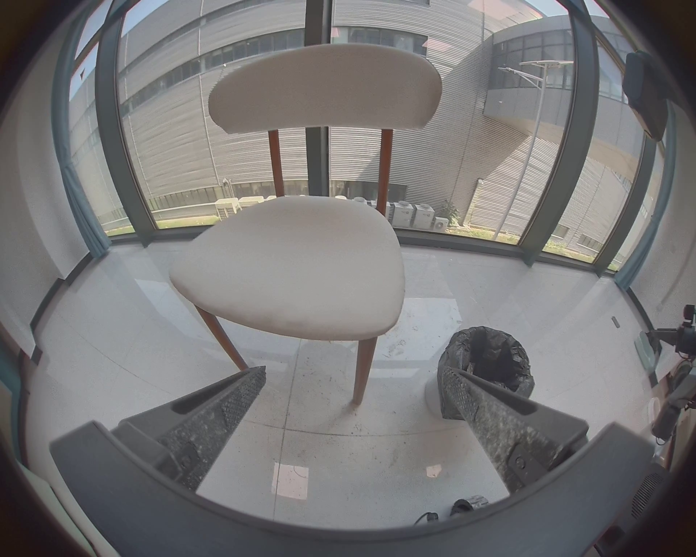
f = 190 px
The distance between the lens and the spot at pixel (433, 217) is 1.03 m.
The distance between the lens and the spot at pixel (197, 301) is 0.22 m.
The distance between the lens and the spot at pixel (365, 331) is 0.20 m.
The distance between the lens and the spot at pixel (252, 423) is 0.42 m.
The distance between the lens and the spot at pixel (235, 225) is 0.35 m.
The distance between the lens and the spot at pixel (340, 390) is 0.52 m.
